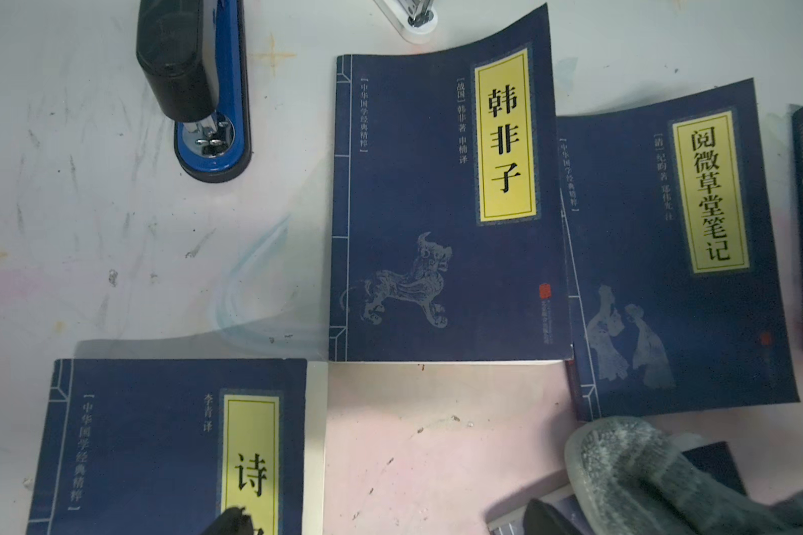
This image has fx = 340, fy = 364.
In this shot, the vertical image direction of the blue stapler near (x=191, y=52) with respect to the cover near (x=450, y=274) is up.
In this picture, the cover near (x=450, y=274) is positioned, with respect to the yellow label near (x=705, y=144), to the left.
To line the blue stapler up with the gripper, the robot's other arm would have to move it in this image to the right.
